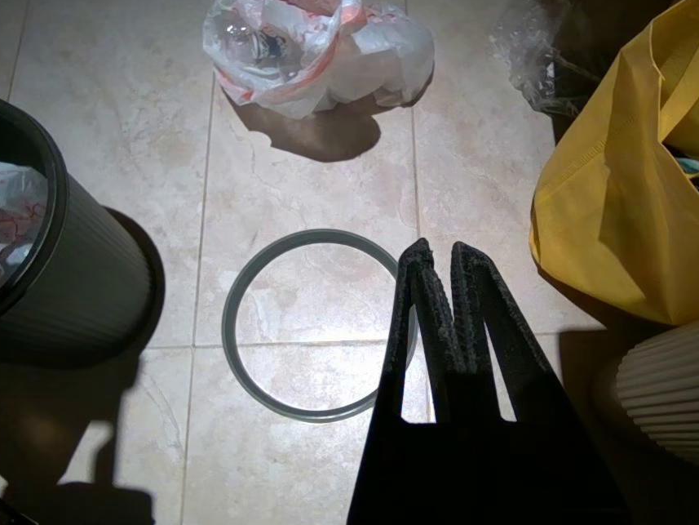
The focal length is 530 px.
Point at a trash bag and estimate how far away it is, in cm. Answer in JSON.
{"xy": [309, 50], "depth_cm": 62.7}
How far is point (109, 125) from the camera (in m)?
0.914
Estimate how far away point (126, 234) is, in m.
0.696
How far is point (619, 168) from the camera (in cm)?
65.7
